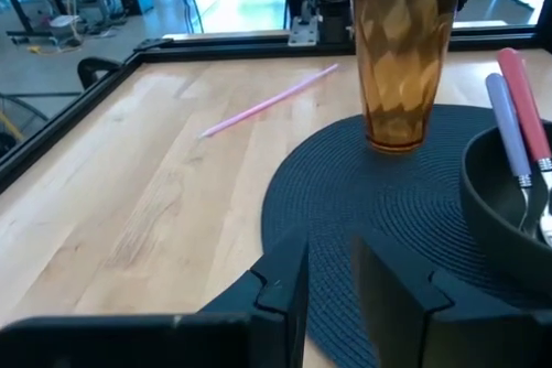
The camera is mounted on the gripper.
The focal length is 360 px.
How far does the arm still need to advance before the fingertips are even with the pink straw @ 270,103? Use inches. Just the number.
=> 16.2
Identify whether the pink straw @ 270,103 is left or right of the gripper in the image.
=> left
